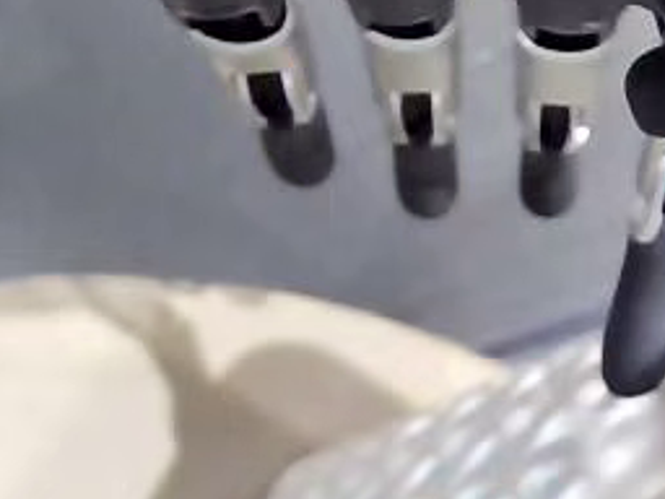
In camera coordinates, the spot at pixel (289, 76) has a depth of 6.1 inches.
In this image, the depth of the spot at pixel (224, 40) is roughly 5.5 inches.
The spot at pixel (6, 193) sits 18.1 inches from the camera.
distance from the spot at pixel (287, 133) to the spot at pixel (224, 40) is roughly 1.2 inches
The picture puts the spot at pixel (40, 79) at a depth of 14.6 inches.
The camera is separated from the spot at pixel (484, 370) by 10.8 inches.
